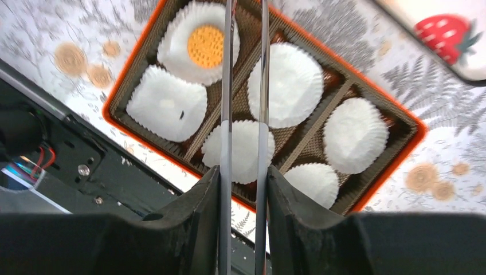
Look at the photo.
Prompt: Starting at the strawberry-print tray located at (446,22) in the picture, would you move down or up to reach the orange box located at (365,195)?
Response: Down

Prompt: Relative to the strawberry-print tray located at (446,22), is the orange box located at (365,195) on the left or the right in the image?
Response: Left

